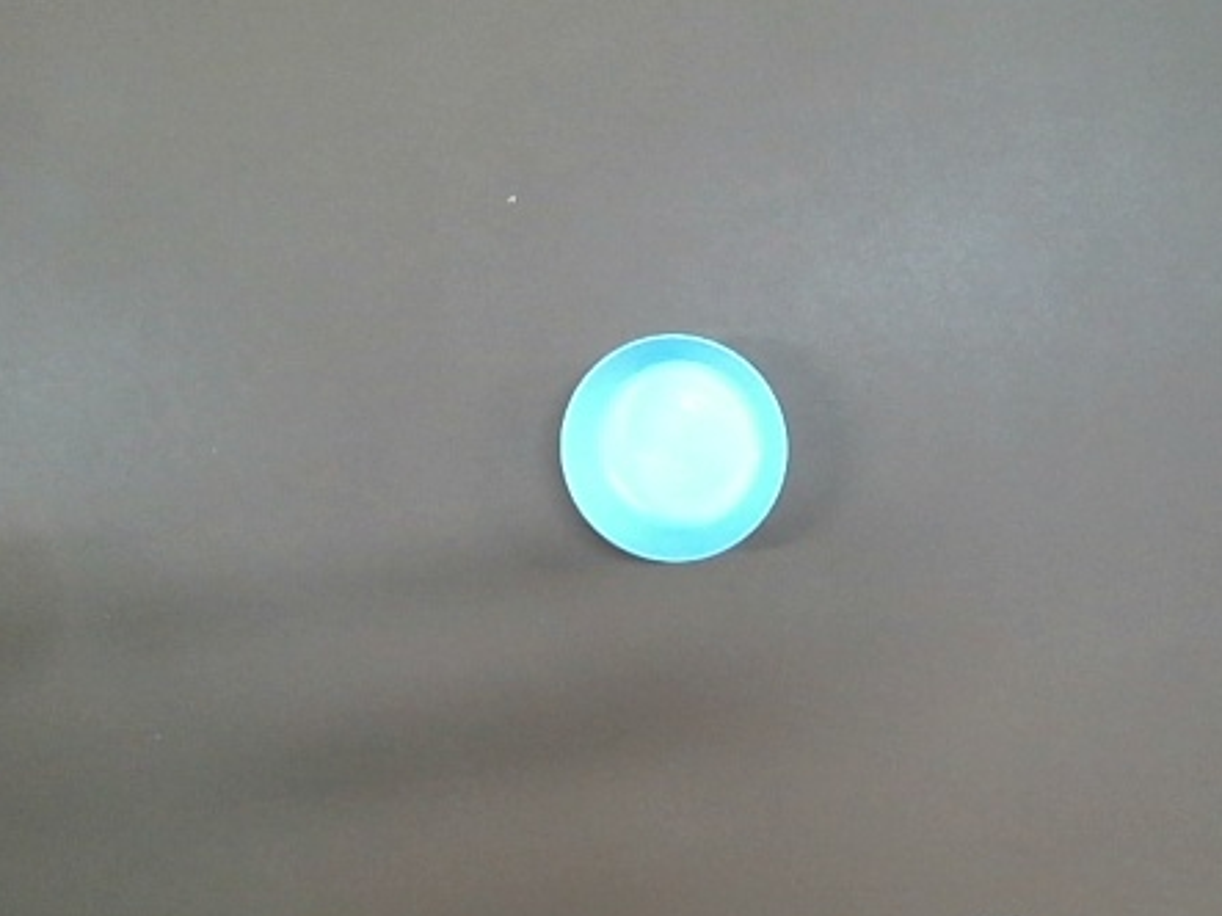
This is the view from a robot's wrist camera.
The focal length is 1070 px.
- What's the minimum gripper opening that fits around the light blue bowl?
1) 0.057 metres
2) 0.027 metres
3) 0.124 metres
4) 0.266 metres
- 3
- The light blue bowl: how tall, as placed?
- 0.024 metres
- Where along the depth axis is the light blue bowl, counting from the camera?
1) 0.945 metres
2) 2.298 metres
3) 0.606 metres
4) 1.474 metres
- 3
